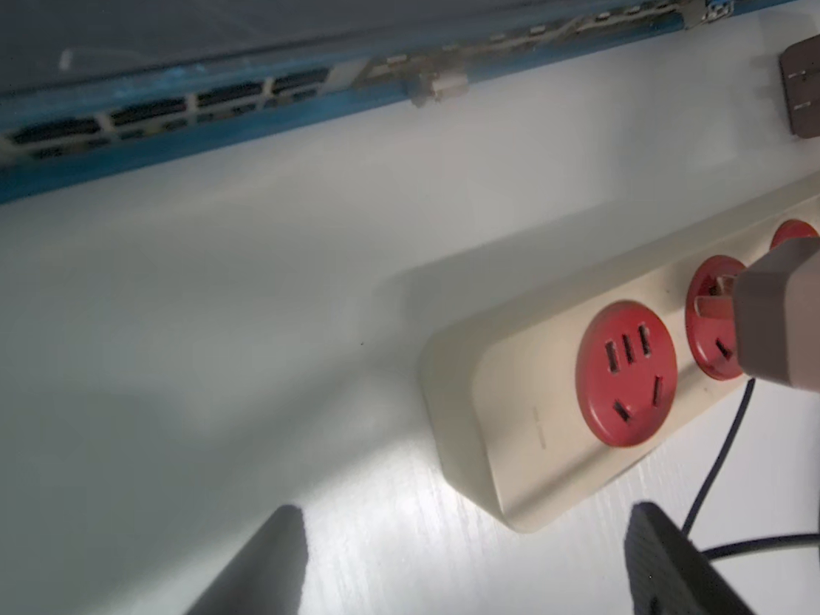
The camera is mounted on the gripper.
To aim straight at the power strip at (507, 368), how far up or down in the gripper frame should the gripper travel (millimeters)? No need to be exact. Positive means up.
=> 8
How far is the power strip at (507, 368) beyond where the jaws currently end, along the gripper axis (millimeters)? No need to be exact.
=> 32
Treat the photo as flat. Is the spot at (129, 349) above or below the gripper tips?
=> above
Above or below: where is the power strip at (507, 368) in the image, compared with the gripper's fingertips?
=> above
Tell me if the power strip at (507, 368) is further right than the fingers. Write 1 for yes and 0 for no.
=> 1
